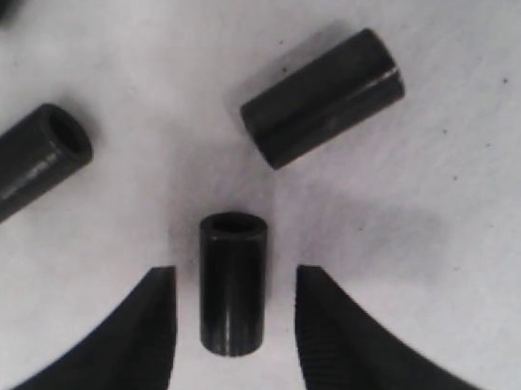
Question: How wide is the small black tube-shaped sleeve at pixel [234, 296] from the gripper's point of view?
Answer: 1.7 cm

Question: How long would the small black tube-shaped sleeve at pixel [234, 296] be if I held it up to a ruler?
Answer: 3.9 cm

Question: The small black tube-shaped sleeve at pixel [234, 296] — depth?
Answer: 12.0 cm

